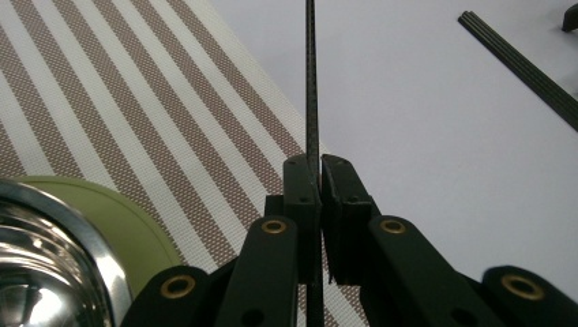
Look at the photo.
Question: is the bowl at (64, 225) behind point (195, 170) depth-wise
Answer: no

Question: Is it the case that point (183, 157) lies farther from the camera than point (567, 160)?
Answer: no

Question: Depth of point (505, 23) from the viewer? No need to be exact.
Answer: 274mm

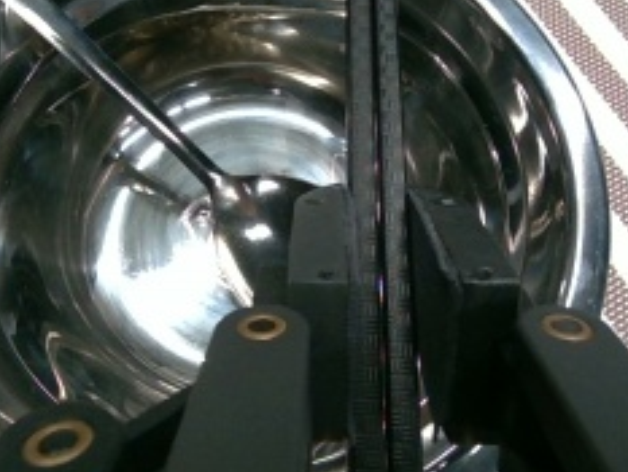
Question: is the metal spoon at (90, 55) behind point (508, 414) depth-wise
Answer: yes

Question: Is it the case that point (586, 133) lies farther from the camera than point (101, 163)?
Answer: no

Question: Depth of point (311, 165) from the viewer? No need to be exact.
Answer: 153mm

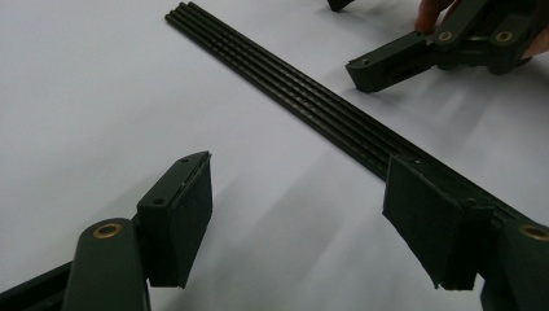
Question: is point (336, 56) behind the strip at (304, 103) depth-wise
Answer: yes

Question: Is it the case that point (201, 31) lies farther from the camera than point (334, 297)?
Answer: yes

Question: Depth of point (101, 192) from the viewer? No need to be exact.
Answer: 109mm

